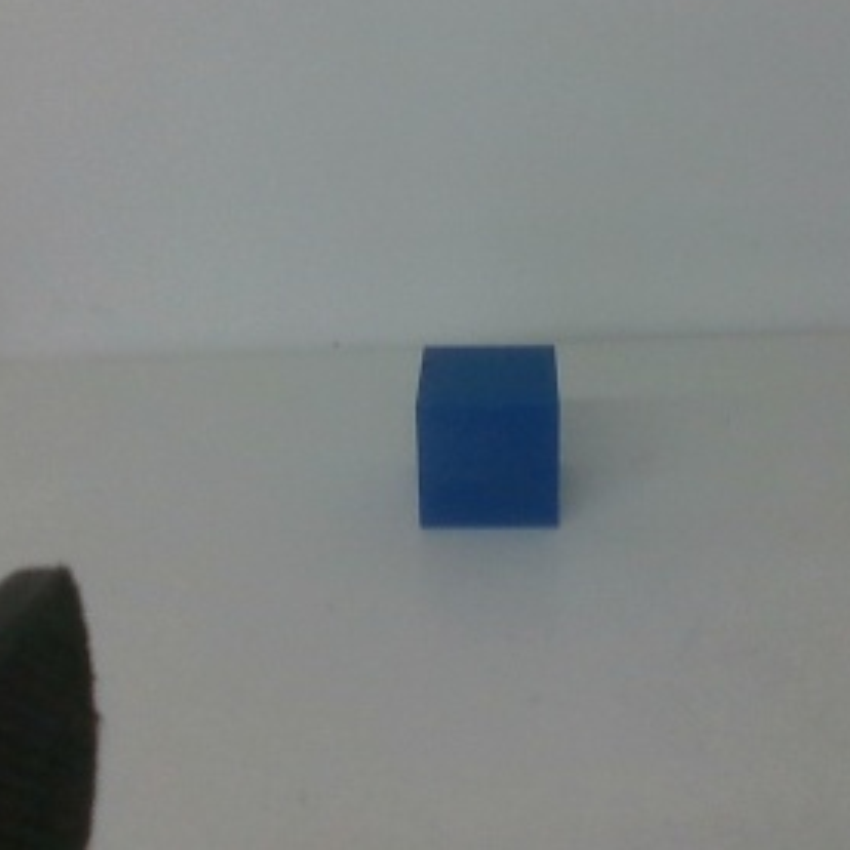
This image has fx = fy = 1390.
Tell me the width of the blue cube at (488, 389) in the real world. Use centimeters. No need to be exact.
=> 5 cm
